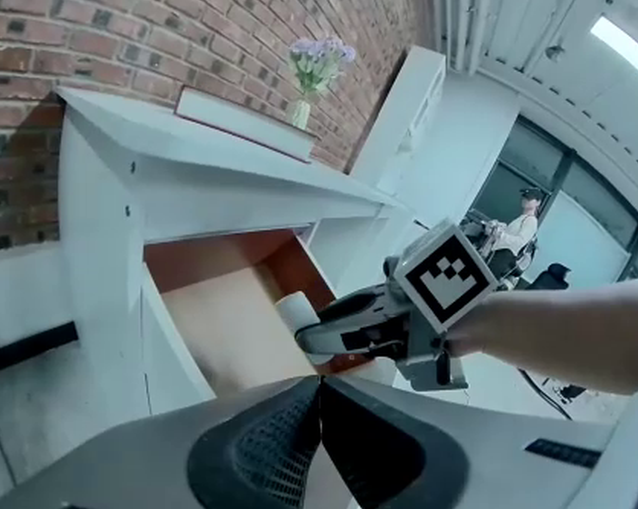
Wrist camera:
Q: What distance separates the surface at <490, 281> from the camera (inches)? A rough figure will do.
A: 5 inches from the camera.
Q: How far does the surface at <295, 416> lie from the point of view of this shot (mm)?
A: It's roughly 80 millimetres from the lens.
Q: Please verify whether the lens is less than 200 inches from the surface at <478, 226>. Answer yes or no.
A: Yes.
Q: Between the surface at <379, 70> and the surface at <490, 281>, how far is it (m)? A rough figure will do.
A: Estimated: 1.96 metres.
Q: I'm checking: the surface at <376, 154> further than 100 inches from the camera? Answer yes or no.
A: No.
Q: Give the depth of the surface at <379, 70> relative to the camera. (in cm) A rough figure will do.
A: I'd estimate 146 centimetres.
